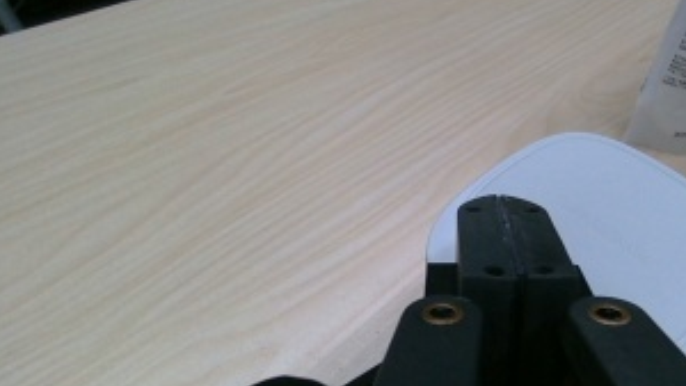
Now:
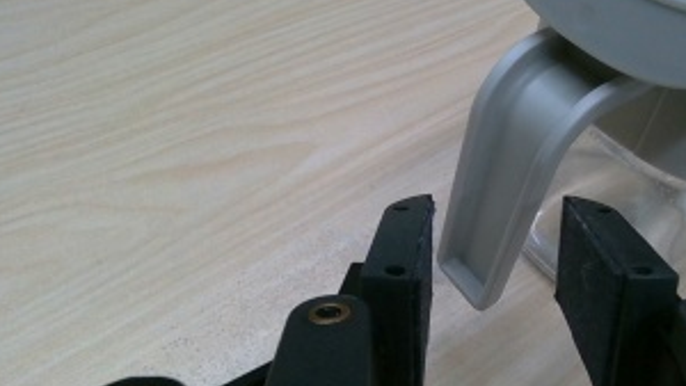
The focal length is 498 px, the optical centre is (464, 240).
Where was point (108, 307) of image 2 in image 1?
out of view
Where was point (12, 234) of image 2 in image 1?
out of view
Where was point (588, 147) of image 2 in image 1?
hidden
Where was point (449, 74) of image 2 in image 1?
[390, 249]
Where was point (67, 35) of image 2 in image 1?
[41, 260]
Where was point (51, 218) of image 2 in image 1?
out of view
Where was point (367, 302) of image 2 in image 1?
on the gripper
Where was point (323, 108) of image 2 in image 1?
[281, 305]
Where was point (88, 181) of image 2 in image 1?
out of view
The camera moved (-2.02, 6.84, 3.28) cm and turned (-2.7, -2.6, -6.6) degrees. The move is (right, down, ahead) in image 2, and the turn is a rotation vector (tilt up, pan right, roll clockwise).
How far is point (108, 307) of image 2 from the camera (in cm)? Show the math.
In image 1: out of view, so can't triangulate
Estimated depth ≈ 15.4 cm
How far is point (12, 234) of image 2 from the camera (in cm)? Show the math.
In image 1: out of view, so can't triangulate
Estimated depth ≈ 16.5 cm
